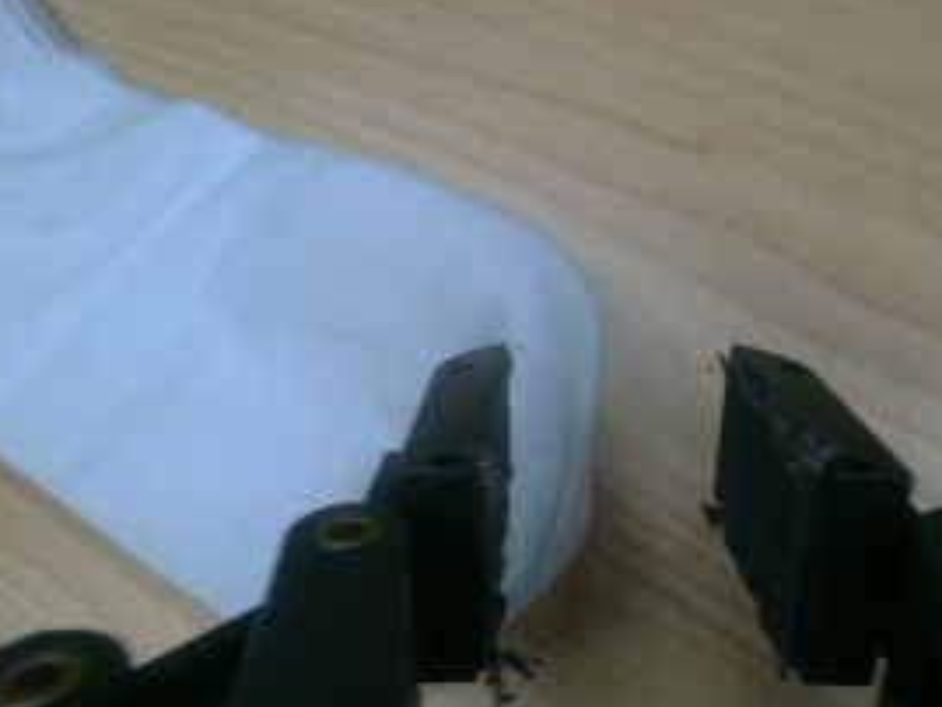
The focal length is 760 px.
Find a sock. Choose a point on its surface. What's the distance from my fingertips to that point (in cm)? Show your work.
Where the fingertips would meet: pixel (601, 421), depth ≈ 11.2 cm
Sock: pixel (162, 295), depth ≈ 15.7 cm
Ahead = object depth - fingertip depth = 15.7 - 11.2 = 4.5 cm
Right of the fingertips ≈ -8.7 cm
Down from the fingertips ≈ -2.3 cm
Straight-line distance = √(ahead² + right² + down²) = √(4.5² + (-8.7)² + (-2.3)²) = 10.1 cm
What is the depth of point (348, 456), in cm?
13.5
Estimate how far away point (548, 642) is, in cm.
12.6
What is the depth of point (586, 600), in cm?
12.8
